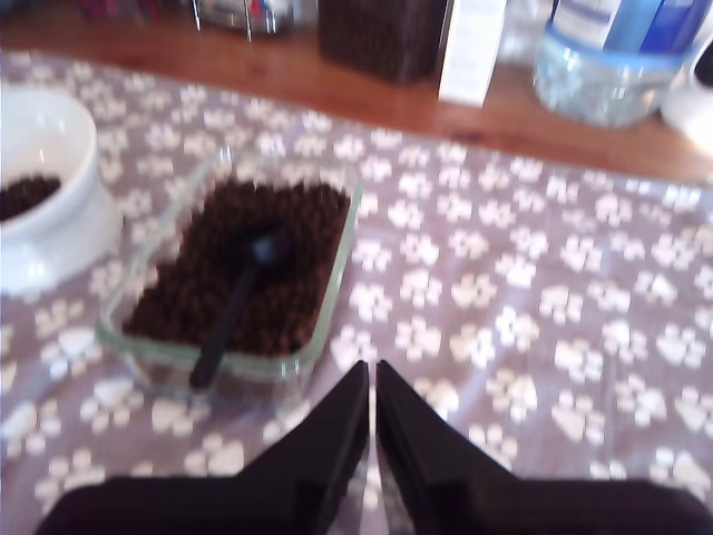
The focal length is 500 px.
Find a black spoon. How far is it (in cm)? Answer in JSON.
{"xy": [261, 250], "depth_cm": 31.0}
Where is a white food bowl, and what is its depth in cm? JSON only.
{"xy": [52, 240], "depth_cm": 34.0}
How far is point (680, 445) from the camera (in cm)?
29.5
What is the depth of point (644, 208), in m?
0.455
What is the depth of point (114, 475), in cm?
26.1
